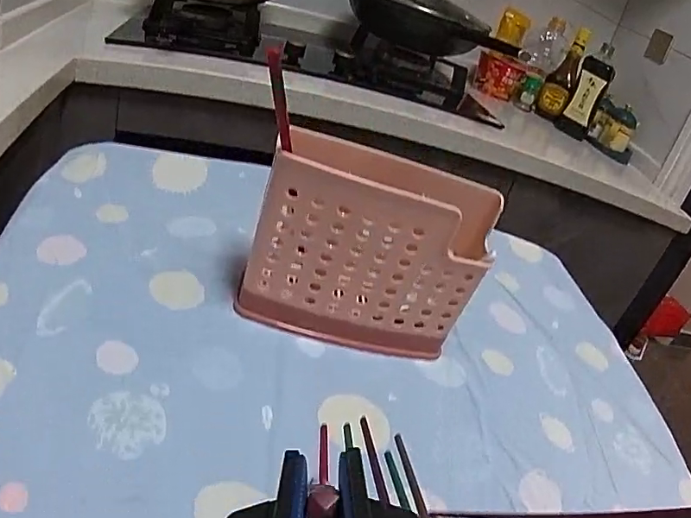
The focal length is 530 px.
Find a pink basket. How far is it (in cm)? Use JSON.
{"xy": [370, 255], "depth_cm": 38.8}
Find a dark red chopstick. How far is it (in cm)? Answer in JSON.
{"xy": [275, 52], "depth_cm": 28.6}
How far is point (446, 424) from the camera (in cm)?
40.4
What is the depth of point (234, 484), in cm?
31.3
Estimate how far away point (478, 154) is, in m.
0.88
